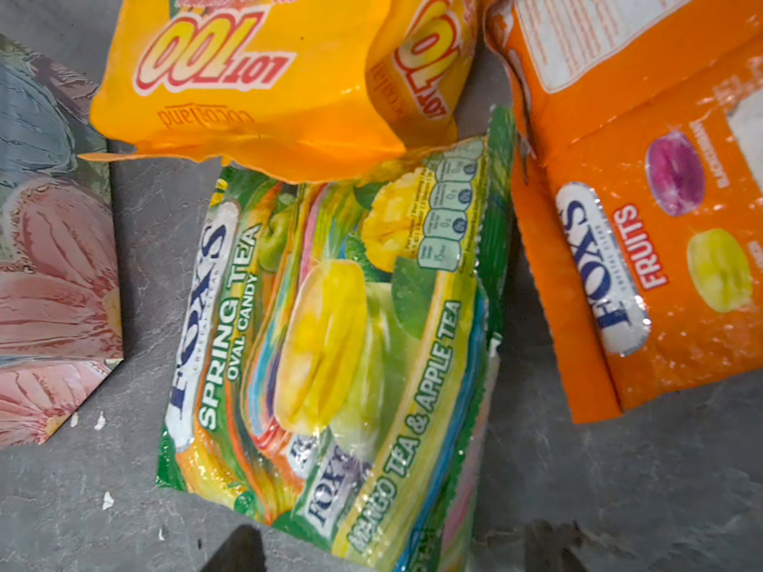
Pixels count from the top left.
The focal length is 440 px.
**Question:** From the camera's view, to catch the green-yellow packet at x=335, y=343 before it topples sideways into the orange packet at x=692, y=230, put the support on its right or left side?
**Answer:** right

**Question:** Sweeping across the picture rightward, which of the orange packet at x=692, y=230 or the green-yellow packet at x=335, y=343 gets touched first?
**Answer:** the green-yellow packet

